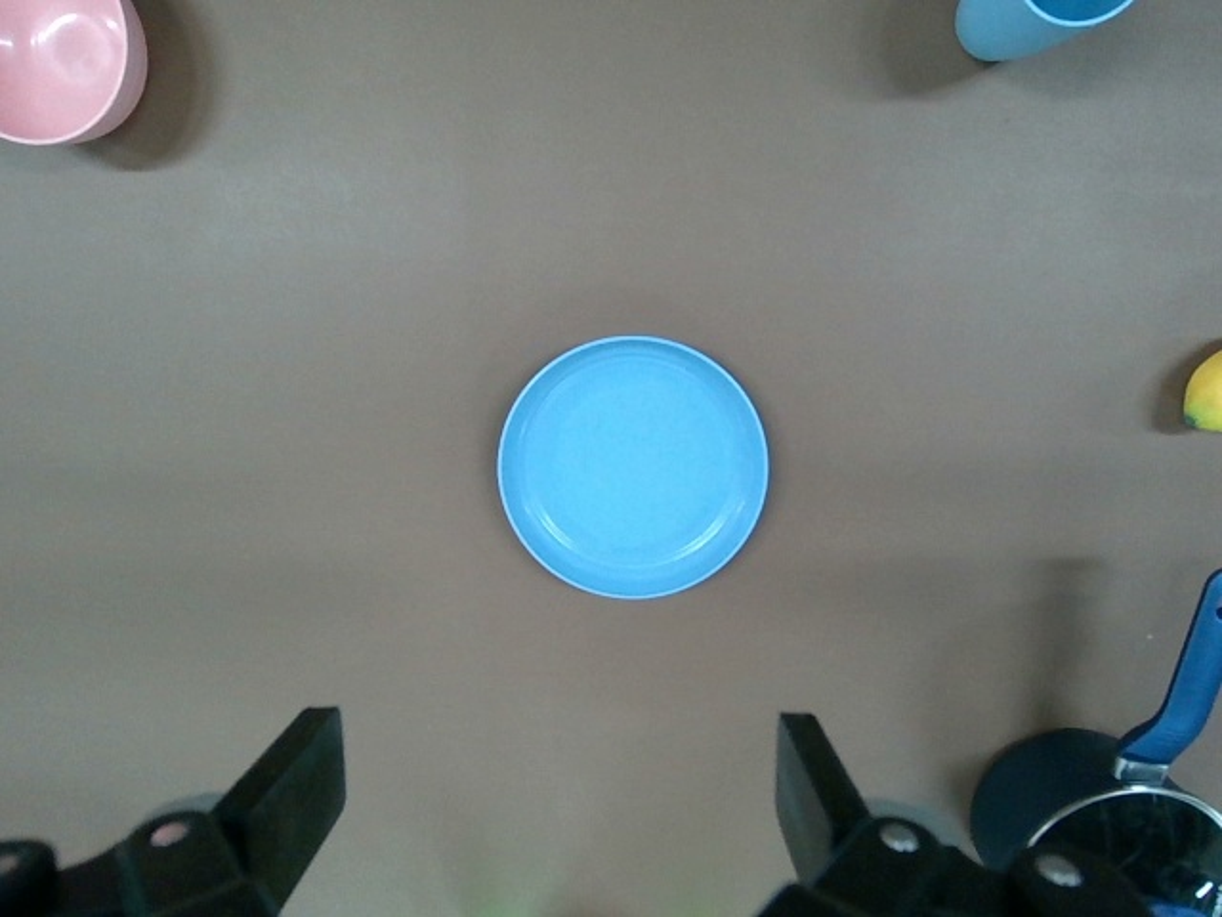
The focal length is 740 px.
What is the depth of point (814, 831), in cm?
11.9
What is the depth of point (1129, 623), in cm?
58.2
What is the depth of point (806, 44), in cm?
50.2
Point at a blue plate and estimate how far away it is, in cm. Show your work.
Location: (632, 469)
Endpoints: (497, 468), (770, 468)
Size in pixels = 770 - 497 = 273 px
Actual size ~ 20.3 cm
Distance from the camera = focal length * actual size / size in pixels = 740 * 20.3 / 273 = 55.0 cm
